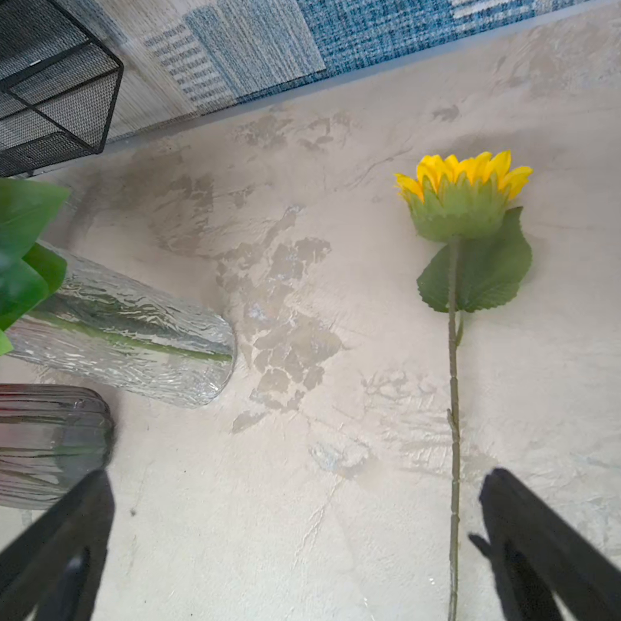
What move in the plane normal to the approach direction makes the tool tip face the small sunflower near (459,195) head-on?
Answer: The planar move that aligns the end effector with the small sunflower near (459,195) is 105 millimetres right and 12 millimetres up.
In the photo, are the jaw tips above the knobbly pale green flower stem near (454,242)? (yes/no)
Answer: No.
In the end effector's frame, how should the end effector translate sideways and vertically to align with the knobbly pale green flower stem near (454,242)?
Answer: The sideways and vertical offset from the gripper's axis to the knobbly pale green flower stem near (454,242) is 114 millimetres right and 25 millimetres down.
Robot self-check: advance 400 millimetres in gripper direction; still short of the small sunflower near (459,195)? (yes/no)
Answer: No.
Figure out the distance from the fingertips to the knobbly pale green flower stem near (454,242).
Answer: Distance from the claw tips to the knobbly pale green flower stem near (454,242) is estimated at 240 millimetres.
